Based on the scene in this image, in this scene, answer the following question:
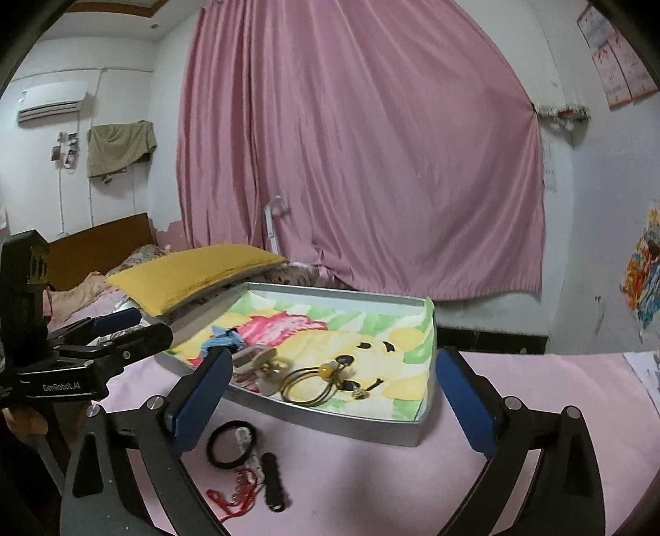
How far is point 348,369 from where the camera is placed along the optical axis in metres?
0.28

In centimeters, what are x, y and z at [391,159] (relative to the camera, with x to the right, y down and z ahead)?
(29.6, -59.0, 113.7)

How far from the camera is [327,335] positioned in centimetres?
35.4

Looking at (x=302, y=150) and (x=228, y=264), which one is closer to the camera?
(x=228, y=264)

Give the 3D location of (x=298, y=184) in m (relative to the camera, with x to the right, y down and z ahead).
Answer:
(-0.198, -0.550, 1.404)

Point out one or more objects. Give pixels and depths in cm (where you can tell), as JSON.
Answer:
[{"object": "black clip", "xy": [272, 480], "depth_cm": 14.7}, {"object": "red bracelet", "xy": [234, 498]}, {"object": "tray", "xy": [350, 423], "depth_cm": 17.8}]

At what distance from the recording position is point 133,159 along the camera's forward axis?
1.76 meters

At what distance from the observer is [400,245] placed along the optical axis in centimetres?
129.2

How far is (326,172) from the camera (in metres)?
1.31

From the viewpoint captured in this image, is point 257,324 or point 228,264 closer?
point 257,324

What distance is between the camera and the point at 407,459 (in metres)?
0.17

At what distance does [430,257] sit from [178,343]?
1.20 meters

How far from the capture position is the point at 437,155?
40.92 inches

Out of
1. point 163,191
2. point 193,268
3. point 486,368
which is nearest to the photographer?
point 486,368

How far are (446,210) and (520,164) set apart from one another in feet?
1.59

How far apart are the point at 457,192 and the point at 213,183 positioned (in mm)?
1596

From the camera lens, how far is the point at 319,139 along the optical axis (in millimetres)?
1255

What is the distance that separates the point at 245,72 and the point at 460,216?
1.55 metres
